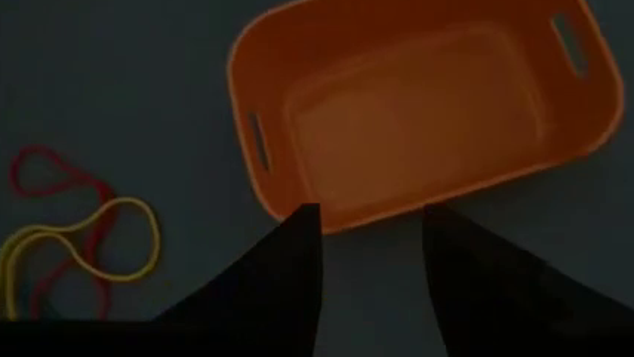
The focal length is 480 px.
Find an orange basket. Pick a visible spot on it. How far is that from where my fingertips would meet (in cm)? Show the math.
Where the fingertips would meet: at (378, 222), depth ≈ 10.9 cm
Orange basket: at (424, 80), depth ≈ 26.1 cm
Ahead = object depth - fingertip depth = 26.1 - 10.9 = 15.2 cm
Right of the fingertips ≈ 3.9 cm
Down from the fingertips ≈ -5.1 cm
Straight-line distance = √(ahead² + right² + down²) = √(15.2² + 3.9² + (-5.1)²) = 16.5 cm
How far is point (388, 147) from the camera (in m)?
0.255
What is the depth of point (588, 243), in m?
0.232
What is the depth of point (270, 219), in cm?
25.7
